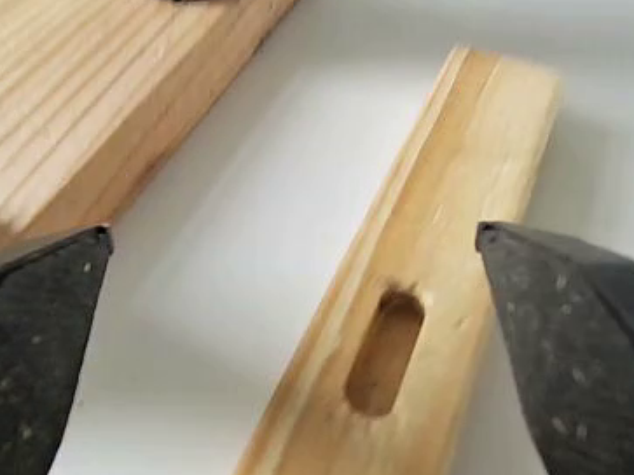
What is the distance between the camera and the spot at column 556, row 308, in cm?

7.6 centimetres or so.

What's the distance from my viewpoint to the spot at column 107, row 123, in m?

Somewhere near 0.149 metres.

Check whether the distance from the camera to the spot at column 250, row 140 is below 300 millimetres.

yes

